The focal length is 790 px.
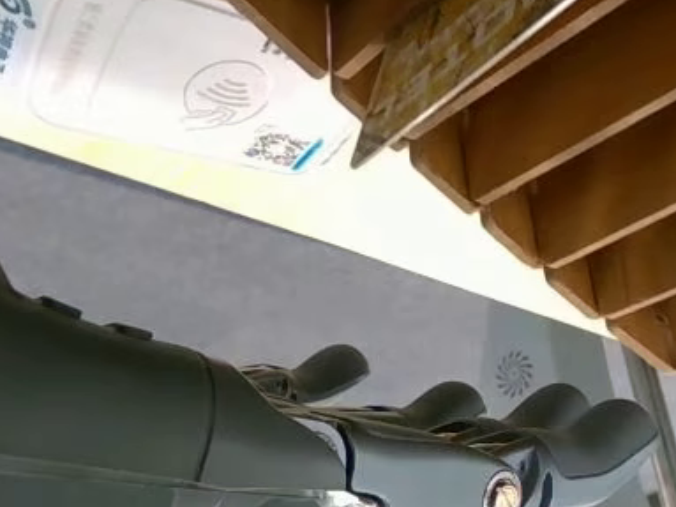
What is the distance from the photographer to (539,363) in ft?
4.920

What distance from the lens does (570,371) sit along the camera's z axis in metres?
1.489

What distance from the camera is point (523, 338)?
1542 millimetres

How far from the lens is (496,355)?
157.6 cm

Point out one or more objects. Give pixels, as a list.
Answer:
- white card reader [136, 60]
- room key [482, 15]
